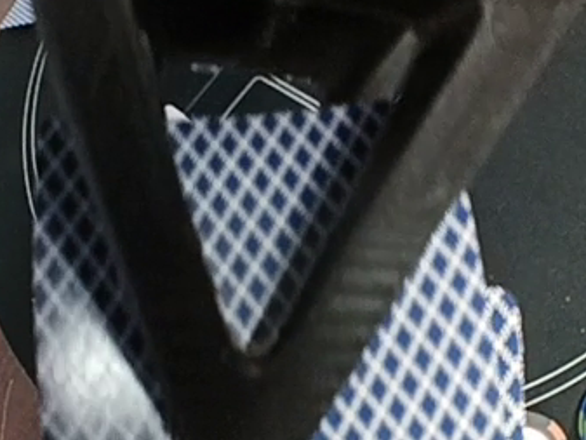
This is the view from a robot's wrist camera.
How far apart are pixel (51,345) and pixel (313,310) in real space, point to point?
Answer: around 33 millimetres
How far does pixel (371,112) sit from pixel (232,301)?
Answer: around 32 millimetres
Taking 380 millimetres as the threshold, is pixel (576,93) beyond it from the camera?
Answer: no
Estimate the camera's range to pixel (313,310).
Answer: around 66 millimetres
